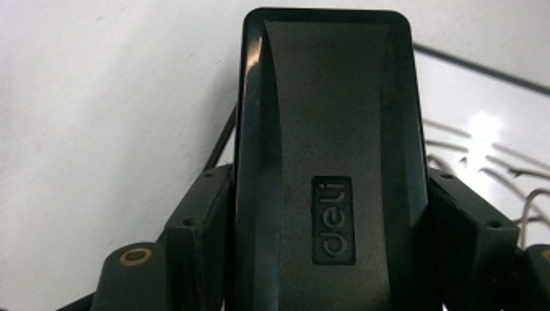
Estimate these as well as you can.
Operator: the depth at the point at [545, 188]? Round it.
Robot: Approx. 11 cm.
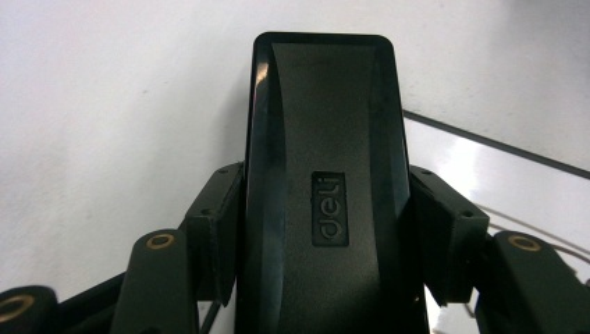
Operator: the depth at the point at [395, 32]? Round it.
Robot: Approx. 15 cm.
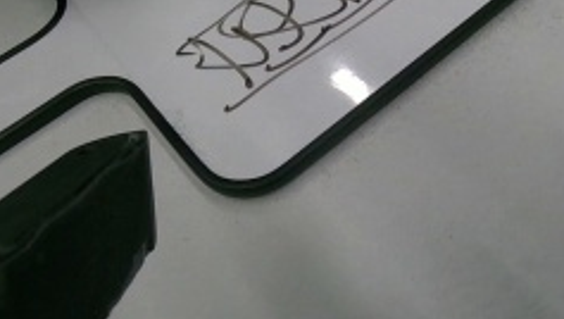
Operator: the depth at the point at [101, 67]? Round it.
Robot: Approx. 20 cm.
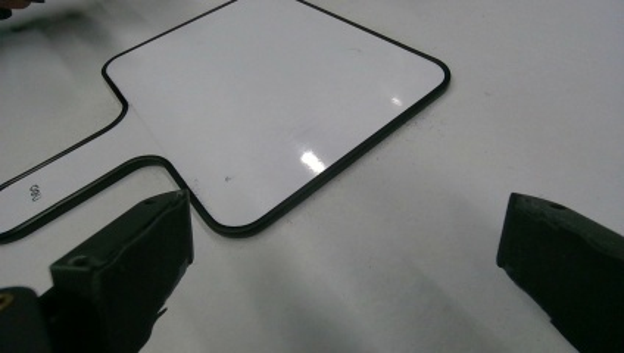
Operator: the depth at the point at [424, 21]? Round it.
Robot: Approx. 23 cm.
